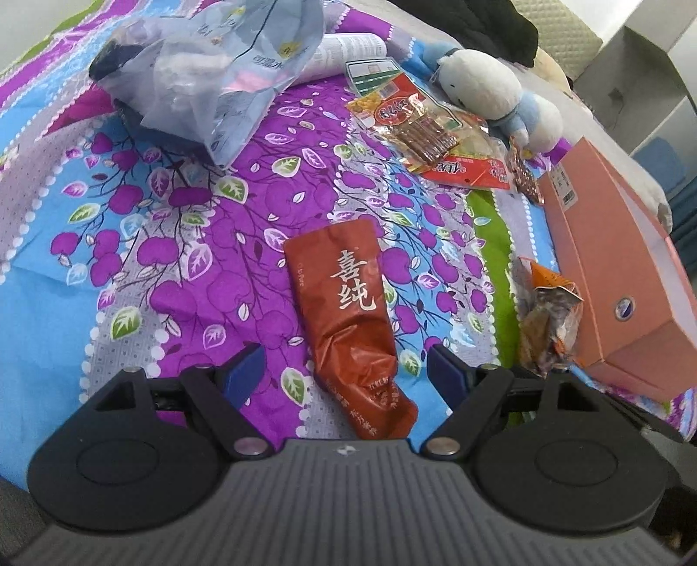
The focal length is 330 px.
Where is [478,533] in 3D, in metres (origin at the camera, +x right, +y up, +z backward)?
(0.021, -0.041, -0.036)

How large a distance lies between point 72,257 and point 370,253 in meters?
0.175

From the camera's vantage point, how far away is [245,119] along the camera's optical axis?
0.596 ft

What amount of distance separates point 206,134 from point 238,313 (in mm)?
93

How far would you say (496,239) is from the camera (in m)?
0.298

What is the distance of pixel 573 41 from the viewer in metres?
1.223

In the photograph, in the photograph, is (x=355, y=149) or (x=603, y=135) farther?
(x=603, y=135)

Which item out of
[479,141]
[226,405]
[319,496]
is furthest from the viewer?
[479,141]

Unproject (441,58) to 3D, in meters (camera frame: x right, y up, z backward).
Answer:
(0.145, 0.336, -0.416)

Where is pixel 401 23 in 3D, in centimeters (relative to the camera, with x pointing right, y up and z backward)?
(10.0, 47.1, -47.6)

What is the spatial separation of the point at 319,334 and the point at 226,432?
0.105 m

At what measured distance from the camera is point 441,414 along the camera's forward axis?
0.181m

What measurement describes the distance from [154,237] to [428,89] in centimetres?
45.5

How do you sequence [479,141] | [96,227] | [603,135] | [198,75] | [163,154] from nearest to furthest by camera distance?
[198,75], [96,227], [163,154], [479,141], [603,135]

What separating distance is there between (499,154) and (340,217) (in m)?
0.257

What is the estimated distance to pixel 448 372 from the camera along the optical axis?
11.8 cm

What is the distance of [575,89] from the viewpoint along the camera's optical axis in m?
1.497

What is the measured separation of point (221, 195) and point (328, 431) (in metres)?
0.155

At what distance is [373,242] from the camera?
0.194 metres

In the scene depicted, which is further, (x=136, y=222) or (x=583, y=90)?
(x=583, y=90)

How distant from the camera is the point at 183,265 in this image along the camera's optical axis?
0.161 meters

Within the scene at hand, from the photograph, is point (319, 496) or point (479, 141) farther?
point (479, 141)

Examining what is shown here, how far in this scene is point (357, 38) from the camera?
34.3 centimetres
